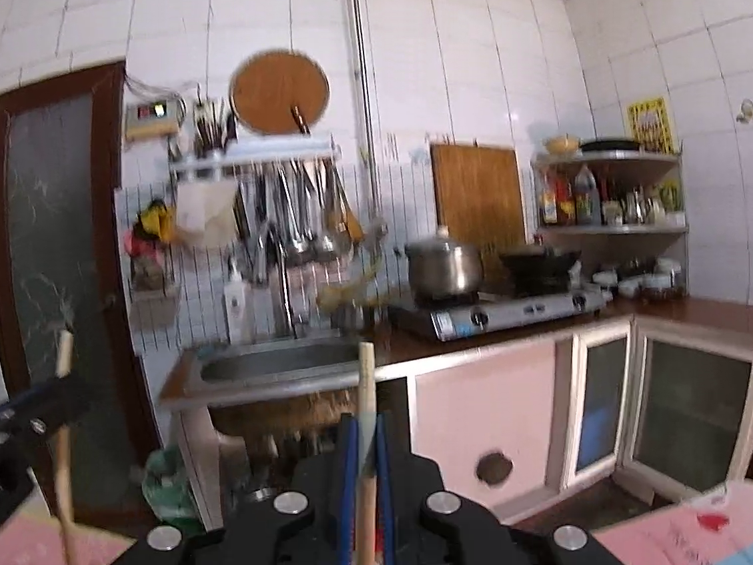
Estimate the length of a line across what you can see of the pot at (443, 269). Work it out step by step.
Physical size ≈ 22.1 cm
Edges: (408, 270), (479, 262)
Apparent size = √((479 - 408)² + (270 - 262)²) = 71 px
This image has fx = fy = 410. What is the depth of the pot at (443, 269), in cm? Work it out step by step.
Depth = focal length × physical size / apparent size = 410 × 22.1 / 71 = 127.6 cm
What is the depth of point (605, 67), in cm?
161.8
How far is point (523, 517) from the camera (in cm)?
124.5
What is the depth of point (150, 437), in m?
1.38
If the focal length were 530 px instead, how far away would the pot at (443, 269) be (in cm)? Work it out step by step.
Depth = focal length × physical size / apparent size = 530 × 22.1 / 71 = 165.0 cm
